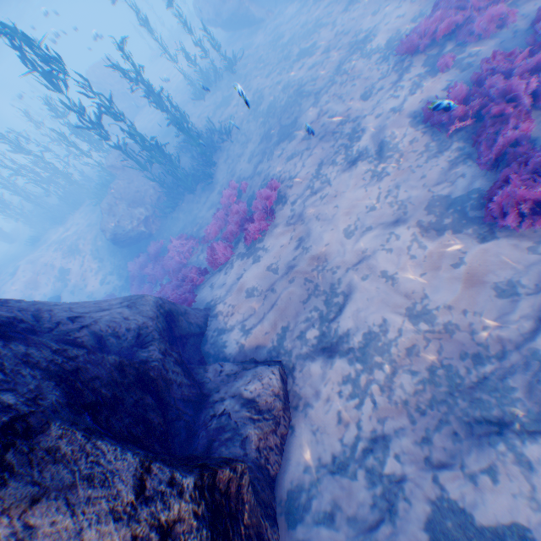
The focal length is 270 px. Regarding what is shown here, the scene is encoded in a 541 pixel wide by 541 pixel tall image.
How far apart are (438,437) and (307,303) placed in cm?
331

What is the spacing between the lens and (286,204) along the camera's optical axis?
848 centimetres

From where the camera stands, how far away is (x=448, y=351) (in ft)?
14.6

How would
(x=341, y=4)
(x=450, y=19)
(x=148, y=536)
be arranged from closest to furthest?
(x=148, y=536)
(x=450, y=19)
(x=341, y=4)

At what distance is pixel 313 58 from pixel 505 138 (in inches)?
397

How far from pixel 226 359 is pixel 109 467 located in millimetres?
3967

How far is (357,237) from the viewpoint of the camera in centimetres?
644

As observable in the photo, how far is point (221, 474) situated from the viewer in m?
2.87

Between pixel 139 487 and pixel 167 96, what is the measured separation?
49.6 feet

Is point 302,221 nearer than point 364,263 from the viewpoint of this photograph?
No

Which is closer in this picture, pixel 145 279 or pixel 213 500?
pixel 213 500

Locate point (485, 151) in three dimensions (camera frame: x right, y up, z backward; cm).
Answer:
(440, 243, -553)

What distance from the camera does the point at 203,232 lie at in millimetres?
12789

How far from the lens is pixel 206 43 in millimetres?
25031

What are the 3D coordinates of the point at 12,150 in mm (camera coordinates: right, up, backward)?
(-17453, 8084, -18281)

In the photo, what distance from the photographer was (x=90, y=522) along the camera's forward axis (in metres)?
2.03

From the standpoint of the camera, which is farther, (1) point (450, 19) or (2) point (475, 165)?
(1) point (450, 19)

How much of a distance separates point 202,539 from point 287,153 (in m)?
10.2

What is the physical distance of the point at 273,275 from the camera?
729cm

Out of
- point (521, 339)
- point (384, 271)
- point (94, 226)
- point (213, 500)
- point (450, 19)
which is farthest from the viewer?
point (94, 226)

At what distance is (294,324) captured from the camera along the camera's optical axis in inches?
243

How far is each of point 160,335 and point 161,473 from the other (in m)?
3.20

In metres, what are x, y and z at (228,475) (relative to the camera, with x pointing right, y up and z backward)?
(-0.46, -2.25, -2.96)
